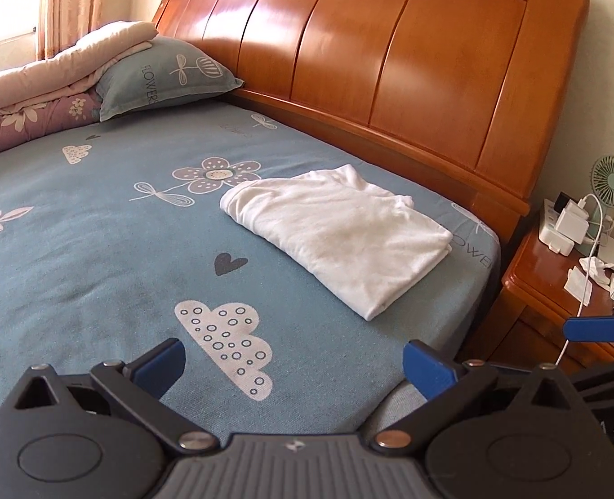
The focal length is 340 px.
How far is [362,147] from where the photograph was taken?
2.363 ft

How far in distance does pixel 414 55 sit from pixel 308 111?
0.303 m

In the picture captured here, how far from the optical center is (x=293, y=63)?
789mm

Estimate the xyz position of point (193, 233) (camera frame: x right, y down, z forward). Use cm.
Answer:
(-14.8, -2.1, 42.0)

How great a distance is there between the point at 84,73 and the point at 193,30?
0.518 meters

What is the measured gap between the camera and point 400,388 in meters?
0.286

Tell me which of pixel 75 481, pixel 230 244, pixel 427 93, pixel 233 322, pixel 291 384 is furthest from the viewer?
pixel 427 93

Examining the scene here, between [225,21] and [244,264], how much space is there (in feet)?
3.253

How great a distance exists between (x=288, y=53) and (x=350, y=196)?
0.556m

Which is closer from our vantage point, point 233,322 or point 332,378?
point 332,378

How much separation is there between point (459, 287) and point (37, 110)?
1.085 meters

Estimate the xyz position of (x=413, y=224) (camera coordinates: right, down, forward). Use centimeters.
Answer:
(14.7, -3.5, 44.7)

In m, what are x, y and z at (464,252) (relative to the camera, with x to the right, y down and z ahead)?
(0.241, 0.003, 0.476)

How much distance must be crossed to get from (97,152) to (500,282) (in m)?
0.822

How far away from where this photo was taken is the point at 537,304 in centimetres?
38.2

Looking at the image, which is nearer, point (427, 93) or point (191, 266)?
point (191, 266)

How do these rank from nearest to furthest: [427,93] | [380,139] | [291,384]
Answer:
[291,384]
[427,93]
[380,139]

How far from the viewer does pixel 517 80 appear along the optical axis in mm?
458

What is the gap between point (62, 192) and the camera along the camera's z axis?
461mm

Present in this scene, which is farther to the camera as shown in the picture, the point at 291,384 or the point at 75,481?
the point at 291,384

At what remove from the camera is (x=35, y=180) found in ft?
1.582

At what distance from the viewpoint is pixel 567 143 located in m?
0.545

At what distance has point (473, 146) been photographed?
549 millimetres
